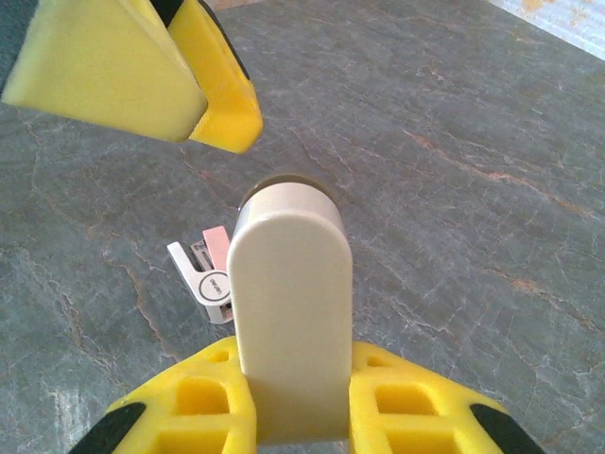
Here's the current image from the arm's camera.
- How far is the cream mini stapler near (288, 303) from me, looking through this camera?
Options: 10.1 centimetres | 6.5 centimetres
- 6.5 centimetres
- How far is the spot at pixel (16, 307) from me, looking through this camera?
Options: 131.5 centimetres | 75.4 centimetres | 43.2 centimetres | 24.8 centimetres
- 24.8 centimetres
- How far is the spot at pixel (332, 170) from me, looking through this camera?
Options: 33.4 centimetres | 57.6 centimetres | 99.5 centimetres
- 33.4 centimetres
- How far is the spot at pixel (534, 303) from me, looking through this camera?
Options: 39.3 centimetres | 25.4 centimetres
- 25.4 centimetres
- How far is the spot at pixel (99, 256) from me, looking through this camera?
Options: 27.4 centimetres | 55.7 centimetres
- 27.4 centimetres
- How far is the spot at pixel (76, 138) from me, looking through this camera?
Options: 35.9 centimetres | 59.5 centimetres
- 35.9 centimetres
